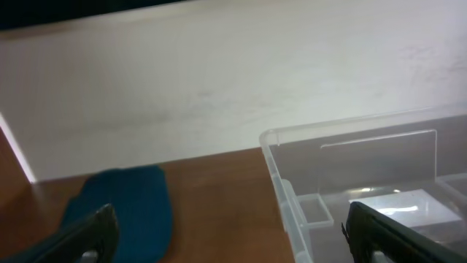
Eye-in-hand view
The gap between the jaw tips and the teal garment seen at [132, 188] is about 40.1 cm.
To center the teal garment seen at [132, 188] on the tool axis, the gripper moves 19.1 cm left and 21.7 cm down.
